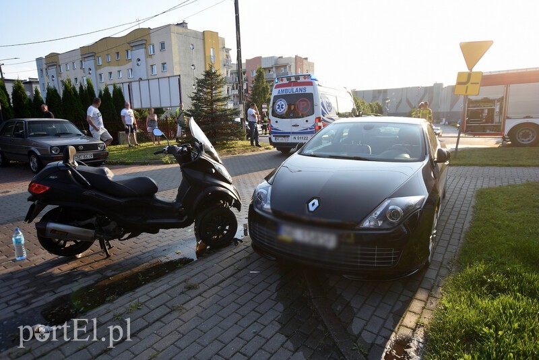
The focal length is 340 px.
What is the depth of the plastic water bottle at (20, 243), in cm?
406.2
